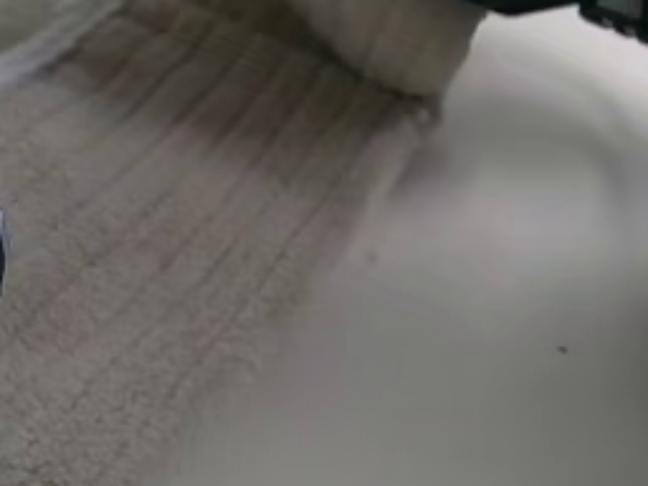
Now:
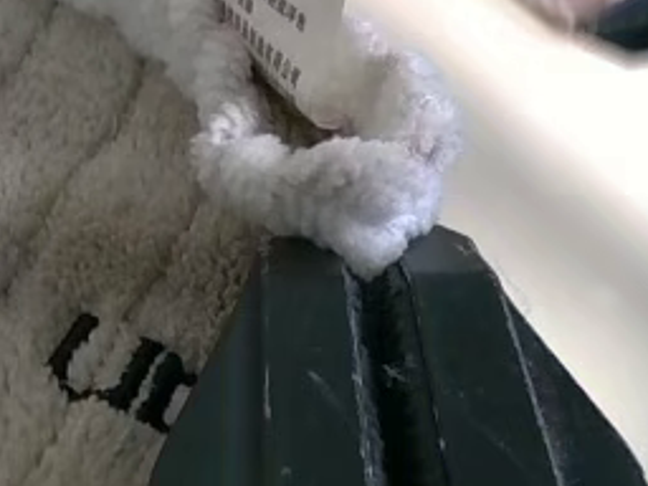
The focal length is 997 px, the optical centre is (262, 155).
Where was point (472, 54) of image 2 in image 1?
out of view
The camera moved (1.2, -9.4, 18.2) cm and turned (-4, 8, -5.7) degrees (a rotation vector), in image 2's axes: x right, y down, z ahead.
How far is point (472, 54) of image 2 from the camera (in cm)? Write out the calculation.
Match in image 1: out of view, so can't triangulate
Estimated depth ≈ 39.6 cm
